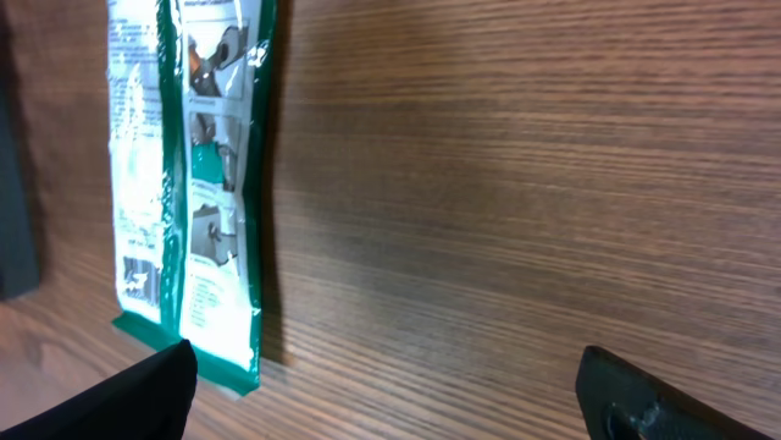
1. How far from the tips of my gripper is the green packet, in centimeters? Roughly is fine.
20 centimeters
